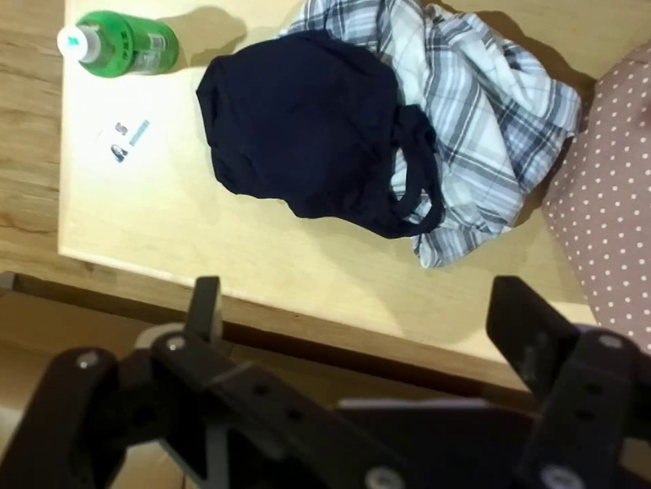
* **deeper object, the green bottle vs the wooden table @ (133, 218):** the wooden table
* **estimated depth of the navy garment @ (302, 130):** 59.9 centimeters
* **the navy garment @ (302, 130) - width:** 27.6 centimeters
